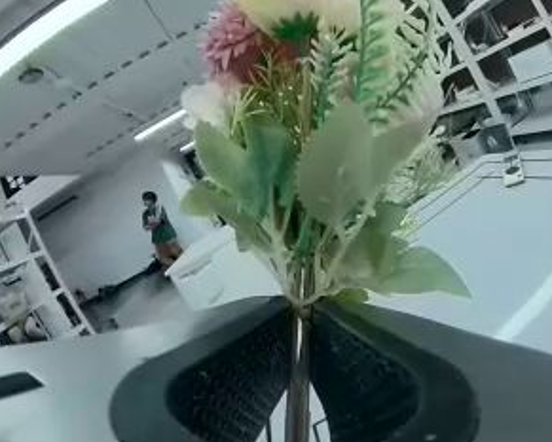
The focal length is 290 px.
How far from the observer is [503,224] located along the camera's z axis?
1.311 ft

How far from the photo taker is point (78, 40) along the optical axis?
6.337 feet

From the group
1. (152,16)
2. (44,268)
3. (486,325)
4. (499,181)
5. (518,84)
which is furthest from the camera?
(44,268)

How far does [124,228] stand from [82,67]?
292.8 cm

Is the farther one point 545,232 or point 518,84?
point 518,84

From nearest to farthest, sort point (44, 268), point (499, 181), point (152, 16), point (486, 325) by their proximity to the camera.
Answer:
1. point (486, 325)
2. point (499, 181)
3. point (152, 16)
4. point (44, 268)

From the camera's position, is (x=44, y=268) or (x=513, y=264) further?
(x=44, y=268)

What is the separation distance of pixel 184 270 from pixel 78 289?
13.946 ft

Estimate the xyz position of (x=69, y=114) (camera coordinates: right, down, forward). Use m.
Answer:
(-2.587, -1.177, 2.998)

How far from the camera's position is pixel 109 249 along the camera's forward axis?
4735 mm

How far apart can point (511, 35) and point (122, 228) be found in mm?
5736

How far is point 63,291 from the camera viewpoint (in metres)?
2.673

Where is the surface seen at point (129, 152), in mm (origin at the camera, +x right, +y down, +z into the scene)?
(-2481, -1063, 4511)

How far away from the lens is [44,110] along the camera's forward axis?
2653 millimetres

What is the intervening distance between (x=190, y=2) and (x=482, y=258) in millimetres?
3054

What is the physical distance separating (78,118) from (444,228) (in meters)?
4.200

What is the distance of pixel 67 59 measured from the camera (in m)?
2.089

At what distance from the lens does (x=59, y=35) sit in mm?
1729

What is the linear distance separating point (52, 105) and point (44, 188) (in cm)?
221.5

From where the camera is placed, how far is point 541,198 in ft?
1.222

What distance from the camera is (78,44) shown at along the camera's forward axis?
197.8 cm

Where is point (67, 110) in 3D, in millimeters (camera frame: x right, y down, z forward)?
(-2537, -1184, 2891)

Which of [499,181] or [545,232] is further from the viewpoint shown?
[499,181]
